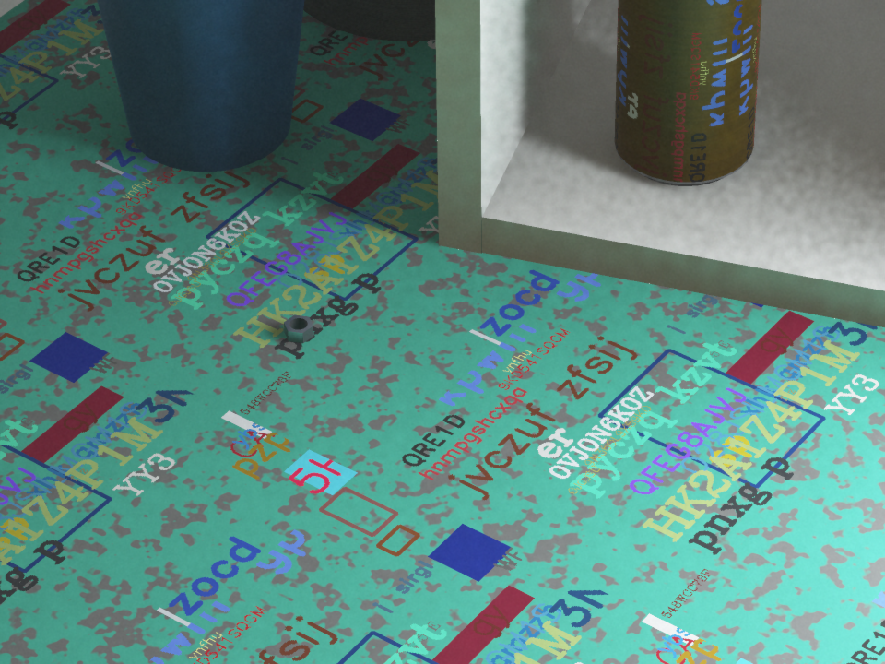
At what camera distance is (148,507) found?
121.3cm

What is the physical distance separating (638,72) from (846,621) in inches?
9.44

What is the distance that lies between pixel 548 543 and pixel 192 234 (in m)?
0.22

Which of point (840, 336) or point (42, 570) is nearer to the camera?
point (42, 570)

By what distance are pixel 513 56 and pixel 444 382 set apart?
133 millimetres

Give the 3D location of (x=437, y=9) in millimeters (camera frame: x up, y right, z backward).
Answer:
(115, -2, -1256)

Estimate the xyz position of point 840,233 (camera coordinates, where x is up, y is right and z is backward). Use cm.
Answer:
(3.6, 14.8, -130.0)

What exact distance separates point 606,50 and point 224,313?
0.20 m

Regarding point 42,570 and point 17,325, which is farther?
point 17,325

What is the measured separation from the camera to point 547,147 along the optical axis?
1.34 m

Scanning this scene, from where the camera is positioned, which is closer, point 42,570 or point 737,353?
point 42,570

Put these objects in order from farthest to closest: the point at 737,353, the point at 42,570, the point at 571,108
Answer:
the point at 571,108 > the point at 737,353 > the point at 42,570

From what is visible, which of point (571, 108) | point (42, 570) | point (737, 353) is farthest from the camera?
point (571, 108)

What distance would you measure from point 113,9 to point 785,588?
34.7cm

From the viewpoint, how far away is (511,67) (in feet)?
4.30

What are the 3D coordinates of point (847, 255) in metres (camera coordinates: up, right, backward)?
(0.028, 0.149, -1.290)

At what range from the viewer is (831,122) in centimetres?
135.4

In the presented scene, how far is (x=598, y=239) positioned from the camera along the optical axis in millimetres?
1300

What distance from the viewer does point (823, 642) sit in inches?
45.60

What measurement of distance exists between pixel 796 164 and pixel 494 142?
118 mm

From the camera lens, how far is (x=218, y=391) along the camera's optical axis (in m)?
1.26

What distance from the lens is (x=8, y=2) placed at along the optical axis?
8.900ft

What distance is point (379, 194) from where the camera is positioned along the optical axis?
1.35 metres
